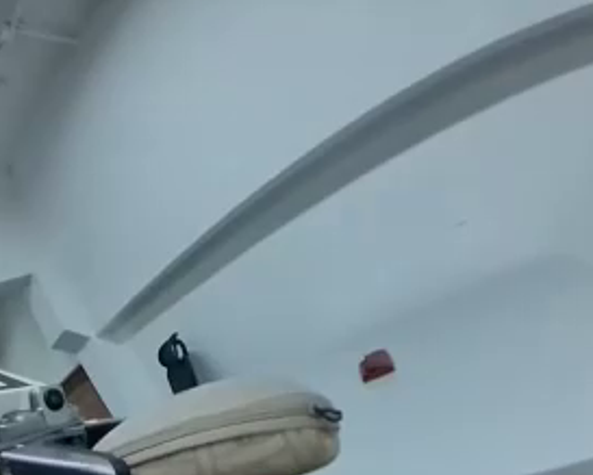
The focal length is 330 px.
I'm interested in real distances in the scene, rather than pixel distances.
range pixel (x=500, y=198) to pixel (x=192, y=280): 1428 mm
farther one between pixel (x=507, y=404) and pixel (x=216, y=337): Pixel (x=216, y=337)
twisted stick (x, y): Not in the image
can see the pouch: Y
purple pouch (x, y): Purple pouch not found
